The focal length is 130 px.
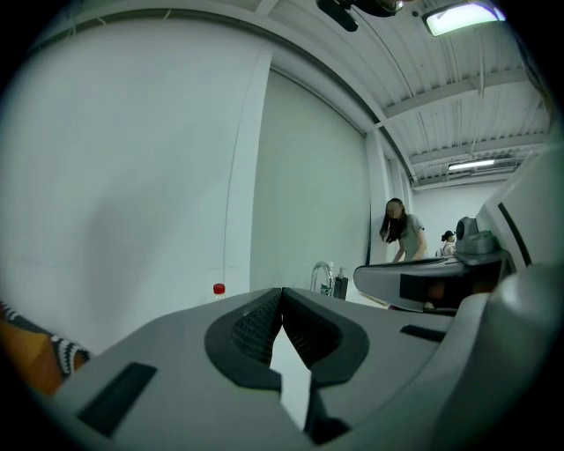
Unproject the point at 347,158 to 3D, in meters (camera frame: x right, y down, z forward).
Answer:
(0.709, -0.724, 1.265)

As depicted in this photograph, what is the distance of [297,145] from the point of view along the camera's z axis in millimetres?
883

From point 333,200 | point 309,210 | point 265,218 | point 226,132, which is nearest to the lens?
point 226,132

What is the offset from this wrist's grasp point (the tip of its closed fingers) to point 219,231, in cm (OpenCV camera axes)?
(-22.7, -3.1, 33.5)

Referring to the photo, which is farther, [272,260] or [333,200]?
[333,200]

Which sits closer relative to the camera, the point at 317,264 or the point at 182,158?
the point at 182,158

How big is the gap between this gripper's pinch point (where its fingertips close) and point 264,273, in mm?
682

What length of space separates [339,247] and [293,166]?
81.2cm

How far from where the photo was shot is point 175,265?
1.193 feet

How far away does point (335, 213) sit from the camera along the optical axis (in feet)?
3.650

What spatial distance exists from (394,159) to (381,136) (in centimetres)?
82.4

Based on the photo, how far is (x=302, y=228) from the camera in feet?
2.953

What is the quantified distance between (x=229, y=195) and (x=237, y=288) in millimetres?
355

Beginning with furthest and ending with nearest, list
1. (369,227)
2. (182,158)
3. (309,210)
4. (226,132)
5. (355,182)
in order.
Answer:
(369,227) → (355,182) → (309,210) → (226,132) → (182,158)

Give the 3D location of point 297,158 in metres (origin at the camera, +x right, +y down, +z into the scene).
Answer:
(0.109, -0.475, 0.882)

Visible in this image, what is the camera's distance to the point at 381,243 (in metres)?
1.437

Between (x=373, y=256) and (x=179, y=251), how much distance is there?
1.923 metres

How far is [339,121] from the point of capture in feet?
4.073

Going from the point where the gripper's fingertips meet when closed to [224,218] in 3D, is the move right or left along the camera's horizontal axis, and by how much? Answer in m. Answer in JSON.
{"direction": "left", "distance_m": 0.214}

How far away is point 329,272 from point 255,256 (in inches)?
16.03

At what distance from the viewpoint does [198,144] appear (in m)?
0.394

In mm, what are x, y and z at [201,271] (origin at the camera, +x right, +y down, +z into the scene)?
(-280, 163, 408)

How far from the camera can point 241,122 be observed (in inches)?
18.58

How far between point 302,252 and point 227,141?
773 millimetres

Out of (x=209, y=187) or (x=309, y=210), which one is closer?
(x=209, y=187)

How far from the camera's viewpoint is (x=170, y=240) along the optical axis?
1.174 ft

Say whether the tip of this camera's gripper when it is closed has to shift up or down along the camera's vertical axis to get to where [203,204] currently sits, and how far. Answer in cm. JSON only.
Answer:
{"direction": "up", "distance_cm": 12.2}
